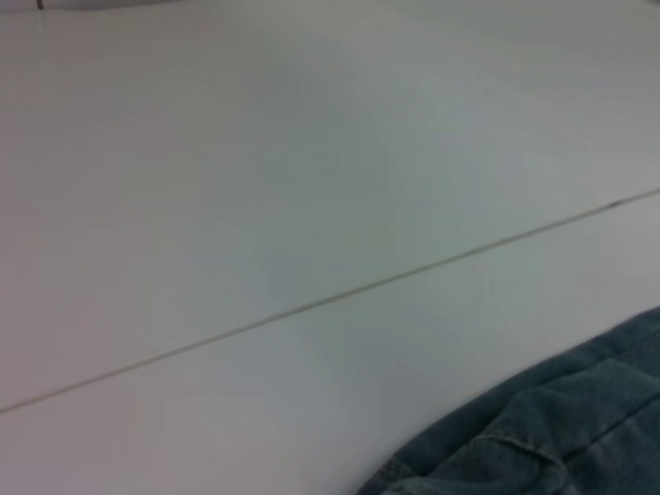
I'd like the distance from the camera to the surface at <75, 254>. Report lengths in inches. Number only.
16.2
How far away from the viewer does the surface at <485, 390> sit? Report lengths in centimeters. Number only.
33.8
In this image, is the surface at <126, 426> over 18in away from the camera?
no
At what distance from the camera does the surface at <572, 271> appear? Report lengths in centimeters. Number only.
42.3
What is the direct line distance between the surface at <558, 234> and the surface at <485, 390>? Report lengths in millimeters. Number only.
167
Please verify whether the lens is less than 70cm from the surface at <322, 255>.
yes
